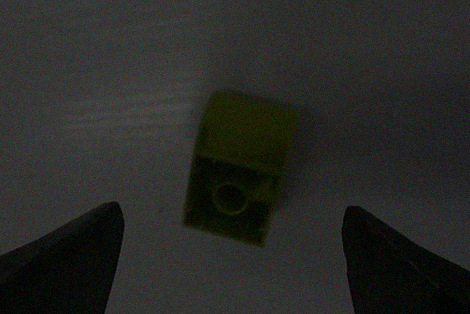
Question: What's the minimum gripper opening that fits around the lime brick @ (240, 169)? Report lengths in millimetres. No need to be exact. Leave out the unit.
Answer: 32

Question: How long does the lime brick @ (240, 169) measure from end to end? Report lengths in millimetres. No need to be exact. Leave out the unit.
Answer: 51

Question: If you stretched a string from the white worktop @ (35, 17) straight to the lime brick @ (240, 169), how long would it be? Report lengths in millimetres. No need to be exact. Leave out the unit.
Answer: 96

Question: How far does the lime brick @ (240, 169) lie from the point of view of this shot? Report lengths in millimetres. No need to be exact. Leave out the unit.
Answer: 166

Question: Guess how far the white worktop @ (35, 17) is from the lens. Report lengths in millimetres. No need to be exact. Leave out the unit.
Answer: 174

